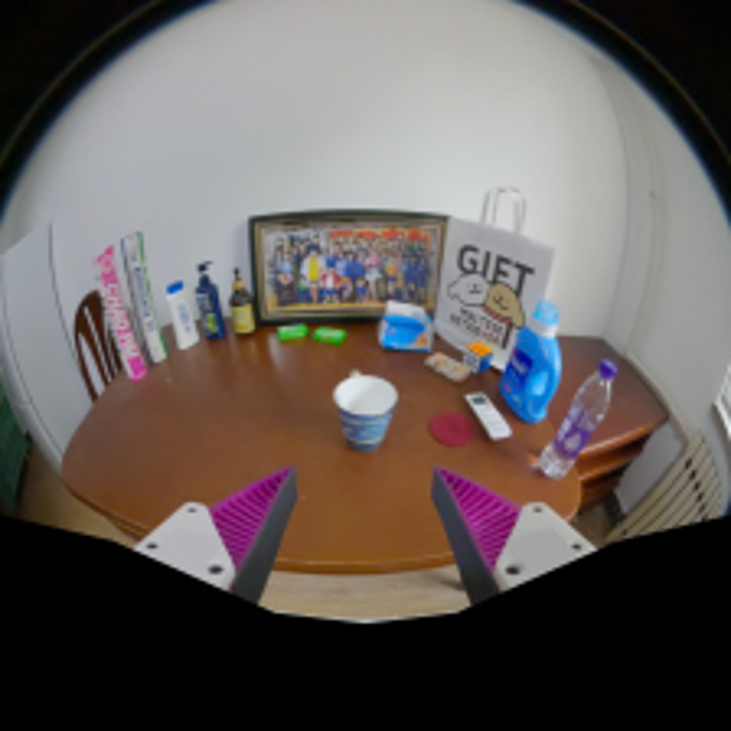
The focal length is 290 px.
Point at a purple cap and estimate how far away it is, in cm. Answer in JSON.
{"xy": [608, 370], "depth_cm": 29.6}
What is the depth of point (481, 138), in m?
0.62
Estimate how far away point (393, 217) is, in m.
0.75
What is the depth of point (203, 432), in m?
0.49
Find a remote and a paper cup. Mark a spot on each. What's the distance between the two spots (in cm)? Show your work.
Remote: at (494, 422), depth ≈ 51.1 cm
Paper cup: at (370, 393), depth ≈ 48.3 cm
Gap in the image plane ≈ 25.2 cm
Depth gap = 51.1 - 48.3 = 2.8 cm
Distance = √(gap in the image plane² + depth gap²) = √(25.2² + 2.8²) = 25.4 cm
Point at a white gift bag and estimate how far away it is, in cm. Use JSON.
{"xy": [494, 279], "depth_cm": 61.3}
